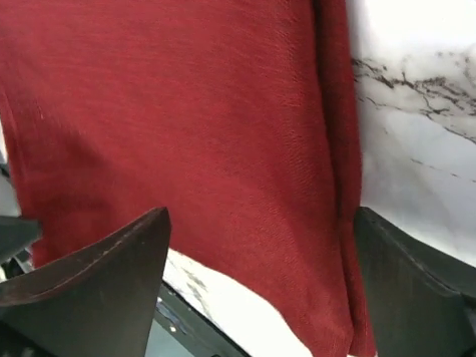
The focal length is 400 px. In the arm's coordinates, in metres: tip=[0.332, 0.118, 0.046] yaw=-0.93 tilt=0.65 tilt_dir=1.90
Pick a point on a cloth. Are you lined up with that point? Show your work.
Cloth: pixel (165, 62)
Spot straight below the gripper: (288, 189)
Error right in the image ≈ -0.069 m
Error up in the image ≈ 0.036 m
Image right, in the arm's axes = (cos(yaw), sin(yaw)) = (cos(-0.93), sin(-0.93)) = (0.598, -0.802)
Image up, in the arm's axes = (-sin(yaw), cos(yaw)) = (0.802, 0.598)
Move = error right × image right + error up × image up = -0.069 × (0.598, -0.802) + 0.036 × (0.802, 0.598) = (-0.012, 0.077) m
Goal = tip + move = (0.332, 0.118) + (-0.012, 0.077) = (0.320, 0.195) m
Distance to move = √((-0.012)² + 0.077²) = 0.078 m
Lined up (within 0.02 m)? 0.078 ≥ 0.02, so no
